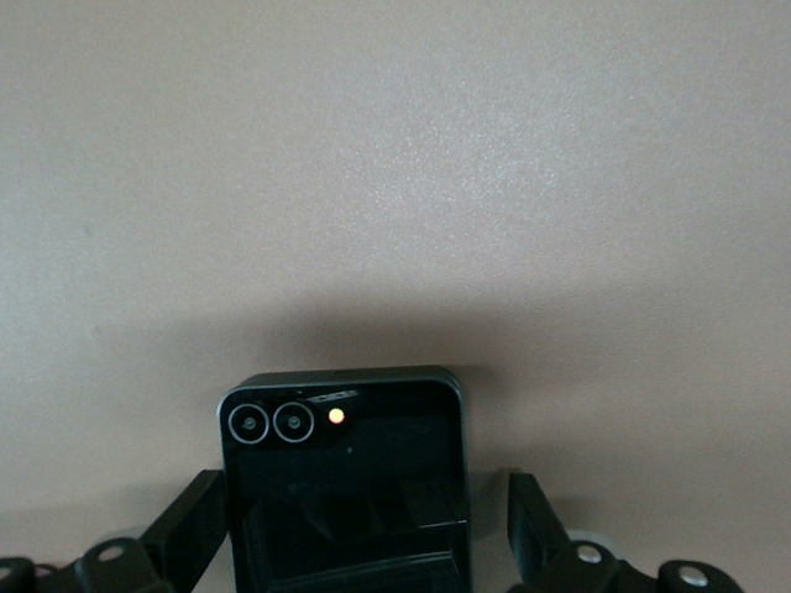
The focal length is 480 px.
From the jaws, how far left or right is the small folded black phone @ 347,483, in mm? -> Probably 4mm to the left.
At what distance from the camera does the small folded black phone @ 347,483 appear, in mm? -> 138mm.
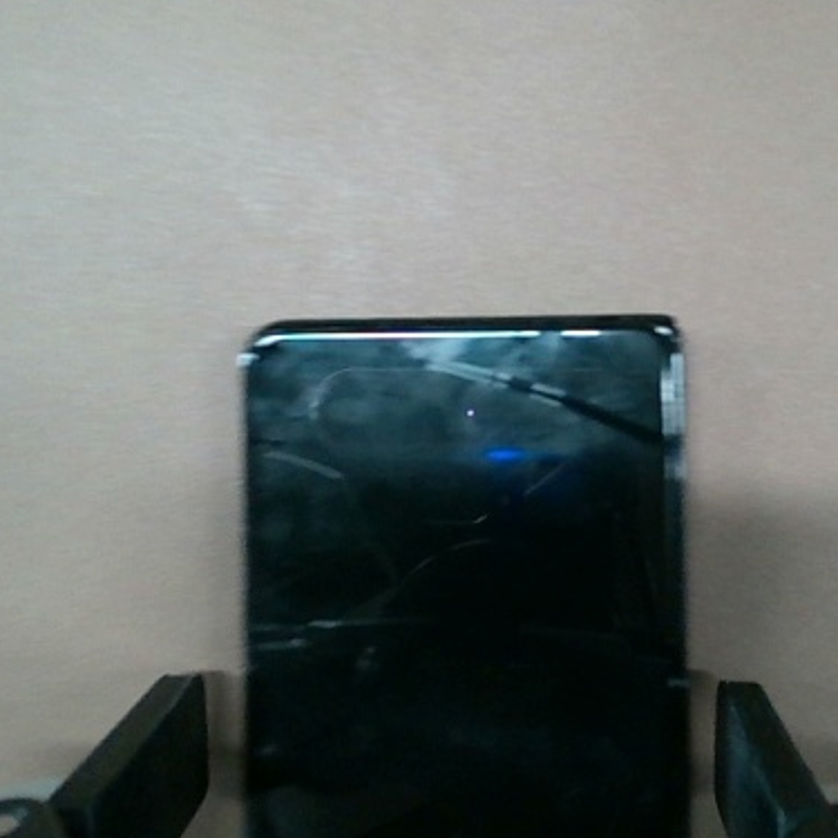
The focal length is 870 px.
At what distance from the camera does the phone @ 459,566 appear, in mm? -> 144mm.
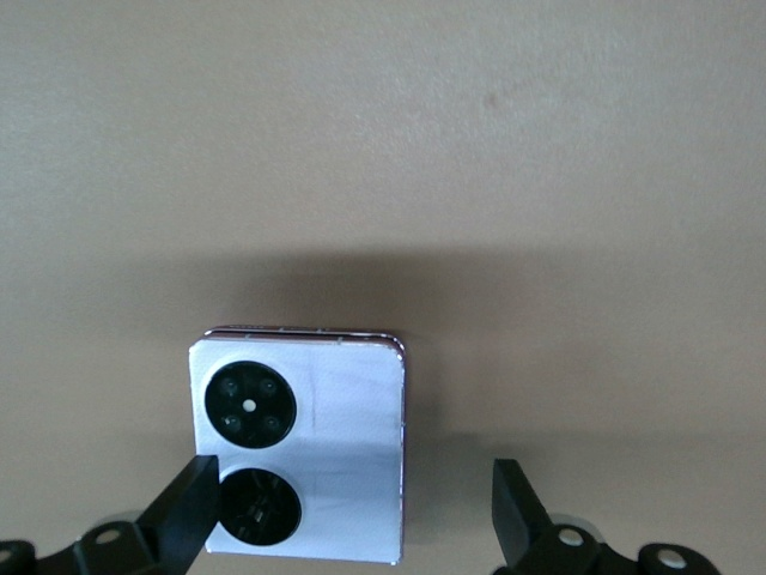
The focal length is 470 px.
At what distance from the camera does the lilac phone @ 299,449 appear, in mm? -> 151mm.
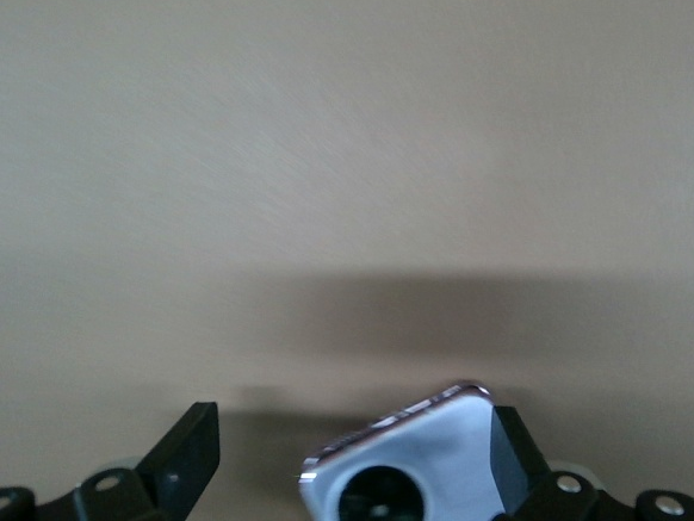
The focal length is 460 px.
At what distance from the camera does the lilac phone @ 411,461 appear, in mm? -> 168mm.
